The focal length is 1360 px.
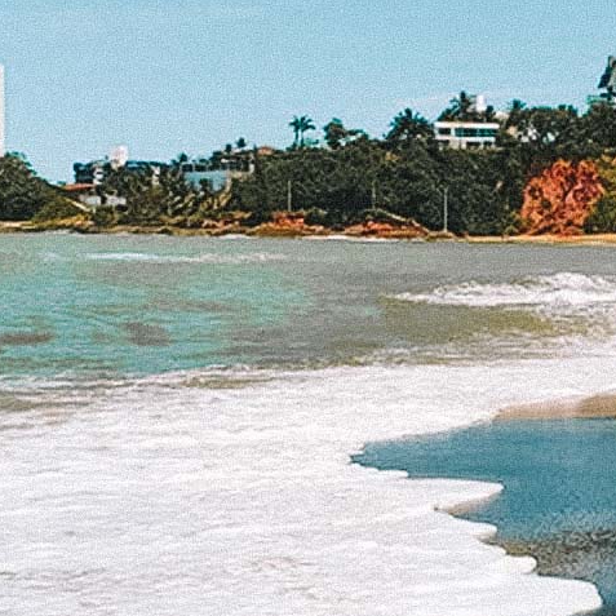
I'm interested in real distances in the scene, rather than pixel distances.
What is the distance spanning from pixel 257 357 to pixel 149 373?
2963 millimetres

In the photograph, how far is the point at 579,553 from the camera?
6.37 metres

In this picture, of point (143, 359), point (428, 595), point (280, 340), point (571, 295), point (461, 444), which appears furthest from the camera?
point (571, 295)

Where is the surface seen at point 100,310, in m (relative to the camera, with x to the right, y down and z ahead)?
(-4.66, 0.06, 30.16)

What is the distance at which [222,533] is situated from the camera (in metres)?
6.78

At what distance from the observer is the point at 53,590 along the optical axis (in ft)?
18.3

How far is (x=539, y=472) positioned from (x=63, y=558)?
3597mm

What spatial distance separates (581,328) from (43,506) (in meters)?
17.7

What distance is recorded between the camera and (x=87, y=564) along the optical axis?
20.0 feet

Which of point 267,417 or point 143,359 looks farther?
point 143,359

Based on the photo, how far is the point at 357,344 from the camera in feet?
68.9

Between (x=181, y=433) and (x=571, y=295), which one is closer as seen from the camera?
(x=181, y=433)

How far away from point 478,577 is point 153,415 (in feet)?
20.9

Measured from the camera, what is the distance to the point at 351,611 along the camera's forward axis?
5278mm

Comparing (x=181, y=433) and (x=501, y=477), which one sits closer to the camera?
(x=501, y=477)

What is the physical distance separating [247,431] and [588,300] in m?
25.0

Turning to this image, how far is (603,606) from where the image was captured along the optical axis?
210 inches

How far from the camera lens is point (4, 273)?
55512mm

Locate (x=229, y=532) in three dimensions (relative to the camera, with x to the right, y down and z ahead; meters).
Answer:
(-0.40, 1.13, 6.81)

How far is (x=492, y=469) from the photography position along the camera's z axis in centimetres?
886

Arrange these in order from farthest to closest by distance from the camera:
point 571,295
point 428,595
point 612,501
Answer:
point 571,295 → point 612,501 → point 428,595

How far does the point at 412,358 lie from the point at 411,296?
64.4 ft

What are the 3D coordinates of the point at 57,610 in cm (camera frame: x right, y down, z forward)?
(-99, 120, 528)
